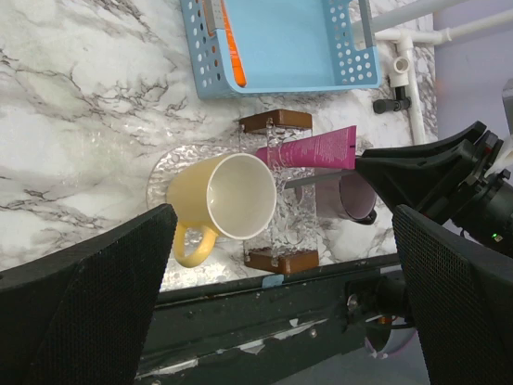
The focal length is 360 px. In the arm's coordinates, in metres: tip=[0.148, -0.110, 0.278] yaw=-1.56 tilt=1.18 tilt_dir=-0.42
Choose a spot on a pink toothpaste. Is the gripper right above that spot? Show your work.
Pink toothpaste: pixel (328, 150)
Spot straight below the gripper: (86, 213)
Offset right in the image ≈ 0.194 m
Offset up in the image ≈ 0.066 m
Image right, in the arm's axes = (cos(yaw), sin(yaw)) = (cos(-1.56), sin(-1.56)) = (0.011, -1.000)
Image up, in the arm's axes = (-sin(yaw), cos(yaw)) = (1.000, 0.011)
Move = offset right × image right + offset up × image up = 0.194 × (0.011, -1.000) + 0.066 × (1.000, 0.011) = (0.068, -0.193) m
Target = tip + move = (0.148, -0.110) + (0.068, -0.193) = (0.216, -0.303) m
Distance to move = √(0.068² + (-0.193)²) = 0.205 m
Lined up (within 0.02 m)? 0.205 ≥ 0.02, so no
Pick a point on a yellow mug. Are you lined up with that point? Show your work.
Yellow mug: pixel (224, 195)
Spot straight below the gripper: (86, 213)
Offset right in the image ≈ 0.132 m
Offset up in the image ≈ 0.020 m
Image right, in the arm's axes = (cos(yaw), sin(yaw)) = (cos(-1.56), sin(-1.56)) = (0.011, -1.000)
Image up, in the arm's axes = (-sin(yaw), cos(yaw)) = (1.000, 0.011)
Move = offset right × image right + offset up × image up = 0.132 × (0.011, -1.000) + 0.020 × (1.000, 0.011) = (0.021, -0.132) m
Target = tip + move = (0.148, -0.110) + (0.021, -0.132) = (0.169, -0.242) m
Distance to move = √(0.021² + (-0.132)²) = 0.134 m
Lined up (within 0.02 m)? 0.134 ≥ 0.02, so no
